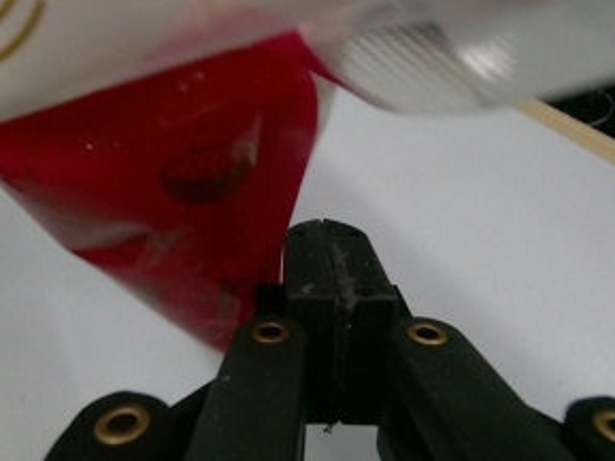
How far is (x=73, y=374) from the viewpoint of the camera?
196 mm

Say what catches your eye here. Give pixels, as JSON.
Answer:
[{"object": "bag", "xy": [164, 179]}]

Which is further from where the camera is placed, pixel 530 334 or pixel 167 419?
pixel 530 334

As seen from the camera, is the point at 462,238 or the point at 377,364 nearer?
the point at 377,364

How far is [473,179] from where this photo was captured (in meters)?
0.352

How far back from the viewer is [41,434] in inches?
6.97

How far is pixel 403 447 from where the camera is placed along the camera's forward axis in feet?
0.222

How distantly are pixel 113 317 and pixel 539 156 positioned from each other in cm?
34.8

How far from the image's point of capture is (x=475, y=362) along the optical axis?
6.6cm

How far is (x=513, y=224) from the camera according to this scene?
32.0 centimetres

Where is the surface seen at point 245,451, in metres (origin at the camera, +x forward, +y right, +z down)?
(0.050, -0.007, 0.024)

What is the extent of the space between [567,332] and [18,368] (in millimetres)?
272

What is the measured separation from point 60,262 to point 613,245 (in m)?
0.342

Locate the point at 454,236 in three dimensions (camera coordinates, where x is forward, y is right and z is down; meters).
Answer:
(0.301, 0.092, 0.004)

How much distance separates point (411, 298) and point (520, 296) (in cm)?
6.5

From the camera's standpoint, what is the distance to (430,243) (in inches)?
11.54

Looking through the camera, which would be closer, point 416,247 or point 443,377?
point 443,377

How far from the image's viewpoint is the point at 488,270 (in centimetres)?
28.3
